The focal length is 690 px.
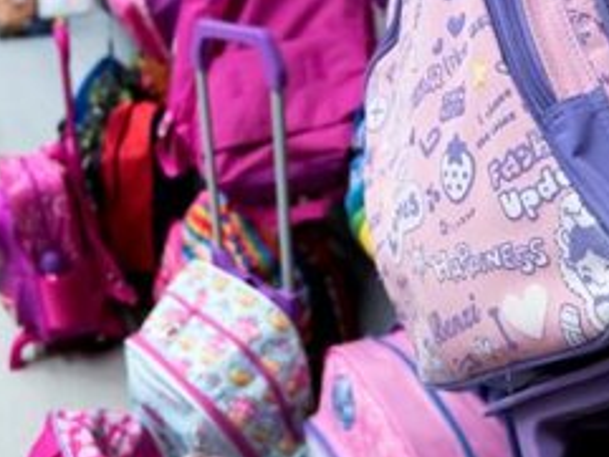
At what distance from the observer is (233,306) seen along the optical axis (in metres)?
0.93

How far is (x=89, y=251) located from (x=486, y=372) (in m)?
1.10

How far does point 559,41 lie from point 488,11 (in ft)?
0.17

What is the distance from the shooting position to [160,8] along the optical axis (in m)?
1.37

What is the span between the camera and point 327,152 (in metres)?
0.97

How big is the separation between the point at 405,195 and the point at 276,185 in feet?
1.34

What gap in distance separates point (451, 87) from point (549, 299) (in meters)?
0.17

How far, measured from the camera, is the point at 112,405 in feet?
4.39

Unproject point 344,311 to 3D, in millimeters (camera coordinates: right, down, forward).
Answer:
(64, 140, 1178)

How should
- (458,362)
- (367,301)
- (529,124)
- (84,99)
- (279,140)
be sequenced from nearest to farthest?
(529,124) < (458,362) < (279,140) < (367,301) < (84,99)

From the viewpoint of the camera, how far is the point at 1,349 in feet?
4.89

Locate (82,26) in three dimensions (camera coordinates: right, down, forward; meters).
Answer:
(-0.84, -0.76, 2.51)

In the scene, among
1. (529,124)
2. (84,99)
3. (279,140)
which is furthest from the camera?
(84,99)

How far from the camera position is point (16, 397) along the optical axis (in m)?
1.35

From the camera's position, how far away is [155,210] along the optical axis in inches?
57.9

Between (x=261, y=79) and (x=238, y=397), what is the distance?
0.45m

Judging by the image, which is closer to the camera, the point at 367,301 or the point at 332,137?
the point at 332,137

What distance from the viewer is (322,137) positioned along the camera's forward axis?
973 millimetres

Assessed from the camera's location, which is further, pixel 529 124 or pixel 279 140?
pixel 279 140

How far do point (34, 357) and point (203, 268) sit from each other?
0.69 meters

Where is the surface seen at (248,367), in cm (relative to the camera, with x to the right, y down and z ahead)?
(-8, 18, 90)

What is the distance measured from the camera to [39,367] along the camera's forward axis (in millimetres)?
1441

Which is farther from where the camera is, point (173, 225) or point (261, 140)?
point (173, 225)
